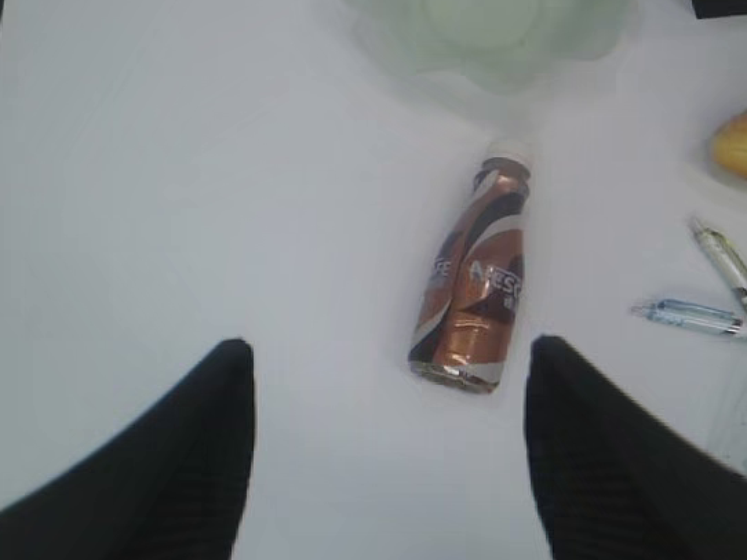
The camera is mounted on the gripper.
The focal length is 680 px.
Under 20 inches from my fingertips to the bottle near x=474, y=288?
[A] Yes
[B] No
[A] Yes
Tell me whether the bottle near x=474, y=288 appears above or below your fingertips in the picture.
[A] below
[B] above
[B] above
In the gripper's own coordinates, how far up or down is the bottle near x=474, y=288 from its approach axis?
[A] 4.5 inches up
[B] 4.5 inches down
[B] 4.5 inches down
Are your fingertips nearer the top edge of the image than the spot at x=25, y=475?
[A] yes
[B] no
[A] yes
